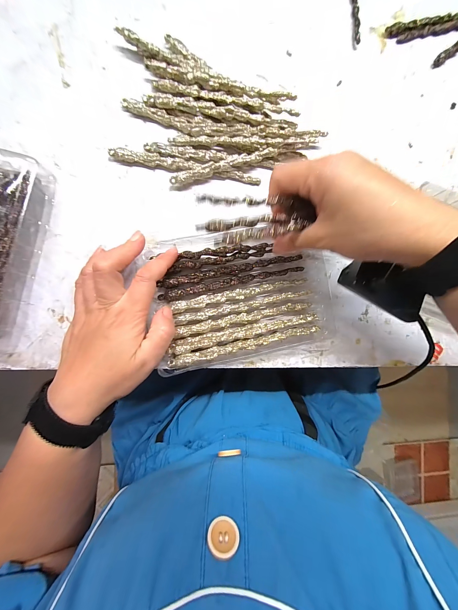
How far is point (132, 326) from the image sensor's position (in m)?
0.194

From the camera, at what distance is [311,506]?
0.523ft

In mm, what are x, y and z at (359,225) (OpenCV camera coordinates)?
(87, -53, 153)

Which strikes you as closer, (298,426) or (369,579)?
(369,579)

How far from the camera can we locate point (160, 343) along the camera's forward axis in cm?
19.6

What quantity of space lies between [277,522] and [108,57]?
0.441 meters

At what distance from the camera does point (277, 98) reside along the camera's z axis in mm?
235

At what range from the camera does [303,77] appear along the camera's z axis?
266 millimetres

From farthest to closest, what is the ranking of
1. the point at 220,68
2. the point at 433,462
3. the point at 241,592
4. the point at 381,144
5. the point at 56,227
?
the point at 433,462 > the point at 381,144 > the point at 220,68 > the point at 56,227 > the point at 241,592

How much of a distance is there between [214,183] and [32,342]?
0.245 meters

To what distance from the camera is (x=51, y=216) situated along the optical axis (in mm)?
230

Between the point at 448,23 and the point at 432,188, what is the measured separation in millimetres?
213

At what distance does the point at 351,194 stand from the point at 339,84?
9.24 inches

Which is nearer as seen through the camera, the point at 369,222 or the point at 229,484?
the point at 369,222

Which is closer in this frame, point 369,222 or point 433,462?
point 369,222

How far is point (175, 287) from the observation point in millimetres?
231

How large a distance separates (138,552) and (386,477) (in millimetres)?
1347

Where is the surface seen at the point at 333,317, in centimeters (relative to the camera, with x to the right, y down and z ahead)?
(12.0, 1.4, 26.4)

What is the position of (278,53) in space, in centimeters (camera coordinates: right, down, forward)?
(5.7, -28.8, 26.3)

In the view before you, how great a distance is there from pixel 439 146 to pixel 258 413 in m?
0.413

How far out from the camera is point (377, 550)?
0.450ft

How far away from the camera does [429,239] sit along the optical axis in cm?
13.8

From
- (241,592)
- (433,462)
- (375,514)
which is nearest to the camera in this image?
(241,592)
